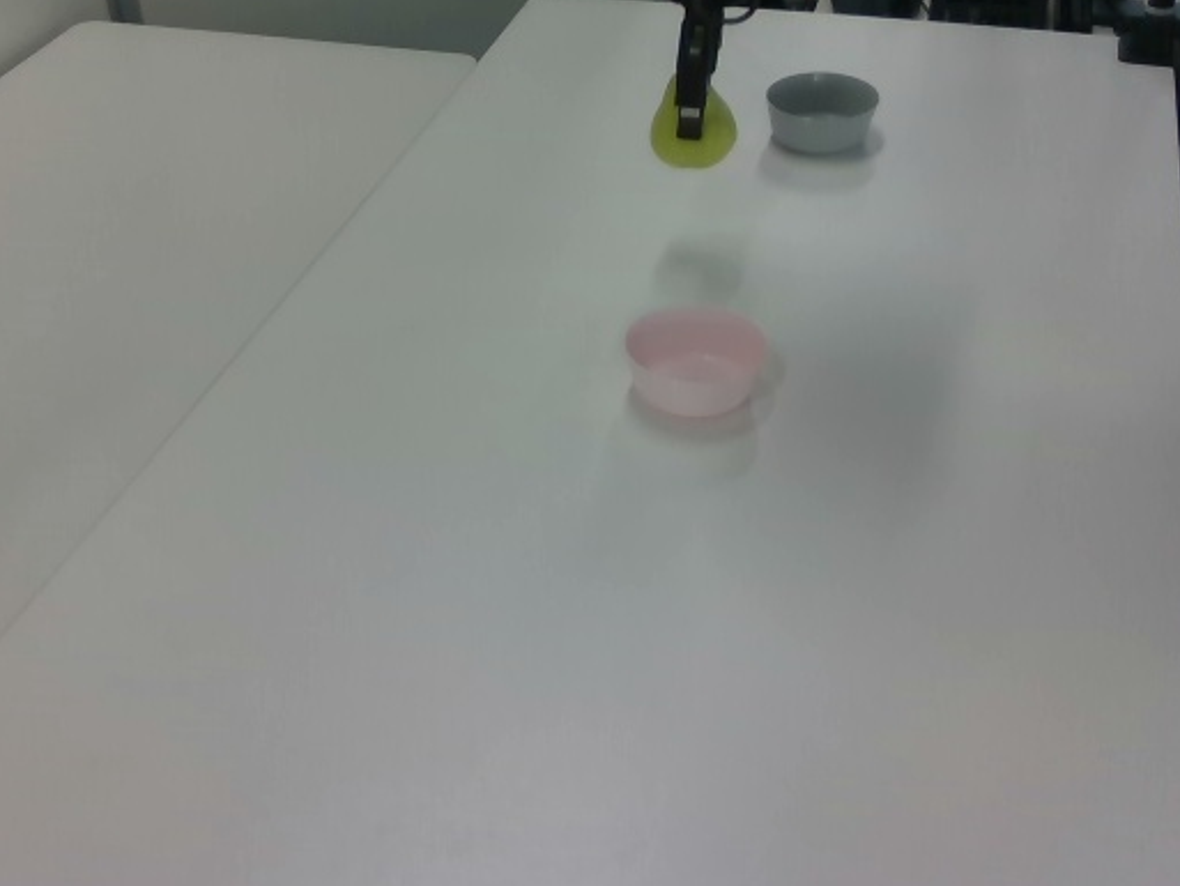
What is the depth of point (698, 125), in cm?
126.2
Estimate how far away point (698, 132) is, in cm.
126.7
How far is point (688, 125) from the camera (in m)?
1.26
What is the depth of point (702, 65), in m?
1.19
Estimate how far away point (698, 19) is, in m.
1.20
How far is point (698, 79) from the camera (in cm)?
120.1
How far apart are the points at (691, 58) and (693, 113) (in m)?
0.07
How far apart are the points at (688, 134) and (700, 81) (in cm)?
7.1
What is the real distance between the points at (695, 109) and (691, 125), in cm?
1.7
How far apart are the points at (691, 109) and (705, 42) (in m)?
0.07
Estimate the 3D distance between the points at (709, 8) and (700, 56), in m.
0.04
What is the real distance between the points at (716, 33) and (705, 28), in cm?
2.1
